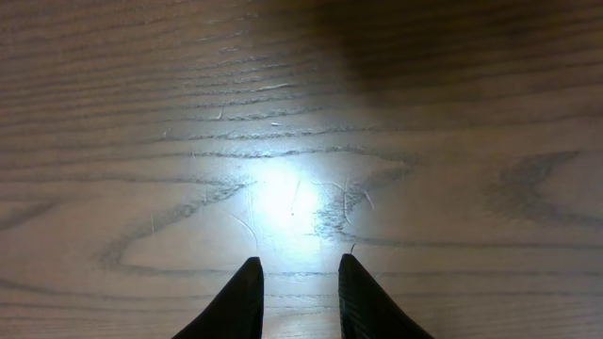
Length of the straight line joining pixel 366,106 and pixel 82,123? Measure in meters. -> 0.140 m.
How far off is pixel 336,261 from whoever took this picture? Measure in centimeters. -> 17.9 cm.
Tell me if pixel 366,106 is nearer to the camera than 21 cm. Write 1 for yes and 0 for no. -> 1
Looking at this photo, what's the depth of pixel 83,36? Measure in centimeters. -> 13.4 cm.
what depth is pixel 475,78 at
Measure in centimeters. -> 13.2 cm.
